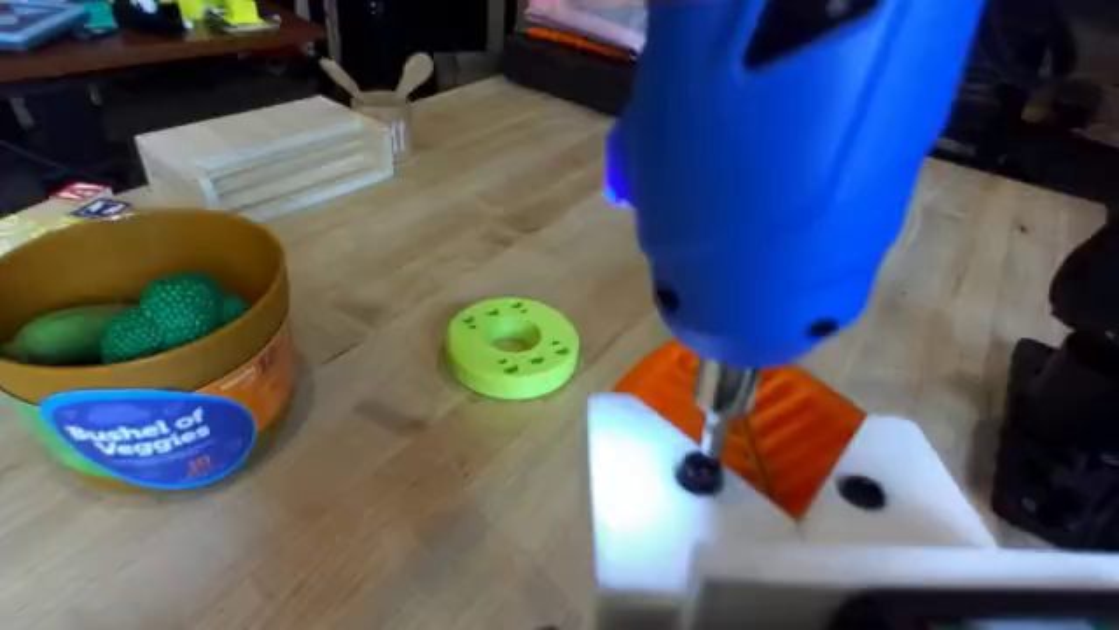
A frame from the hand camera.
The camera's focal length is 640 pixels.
Input: how far away is the green disc located at <511, 335> from the camera in this shot
Answer in centimeters. Format: JSON
Output: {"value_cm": 43.4}
Input: I need the width of the green disc located at <511, 335>. Answer in centimeters. Format: JSON
Output: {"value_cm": 8.5}
